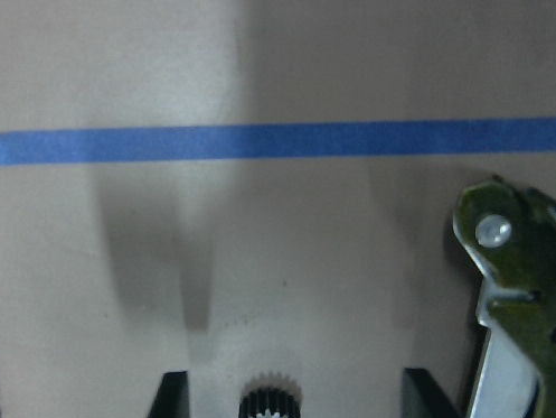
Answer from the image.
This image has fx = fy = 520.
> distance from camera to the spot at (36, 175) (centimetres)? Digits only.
14.9
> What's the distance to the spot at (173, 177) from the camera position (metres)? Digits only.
0.151
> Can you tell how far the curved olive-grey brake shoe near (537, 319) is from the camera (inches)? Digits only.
5.9
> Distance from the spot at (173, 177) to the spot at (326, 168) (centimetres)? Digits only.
4.5
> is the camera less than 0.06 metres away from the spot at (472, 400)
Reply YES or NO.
NO
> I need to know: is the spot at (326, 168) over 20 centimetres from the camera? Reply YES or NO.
NO
